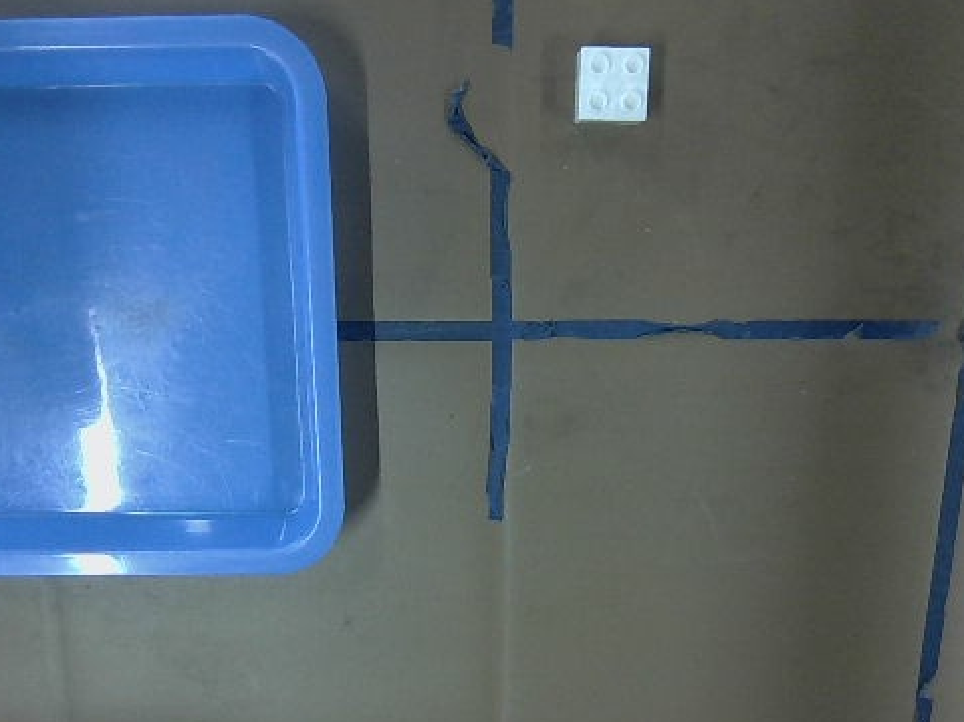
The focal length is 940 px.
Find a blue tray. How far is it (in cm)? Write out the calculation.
Location: (77, 364)
Opposite edges: (72, 20), (79, 571)
Apparent size = sqrt((79 - 72)**2 + (571 - 20)**2) = 551 px
Real size ~ 26.4 cm
Depth = focal length * real size / apparent size = 940 * 26.4 / 551 = 45.0 cm
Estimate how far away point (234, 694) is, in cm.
52.9
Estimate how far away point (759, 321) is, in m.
0.475
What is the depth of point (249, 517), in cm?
50.1
